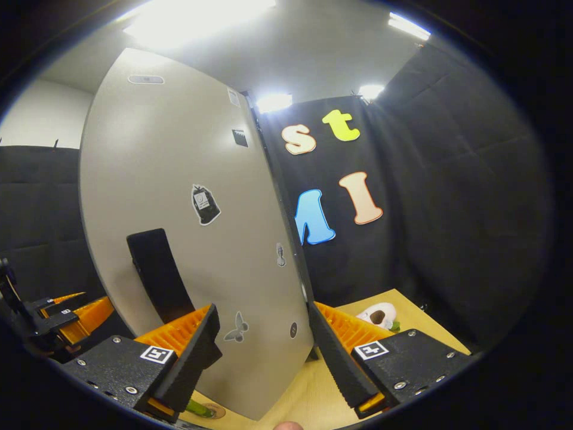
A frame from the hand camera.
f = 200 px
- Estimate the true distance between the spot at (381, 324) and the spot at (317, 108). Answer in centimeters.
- 135 cm.
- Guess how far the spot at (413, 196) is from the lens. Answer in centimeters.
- 85 cm.
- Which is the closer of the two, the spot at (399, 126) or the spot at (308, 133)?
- The spot at (399, 126).
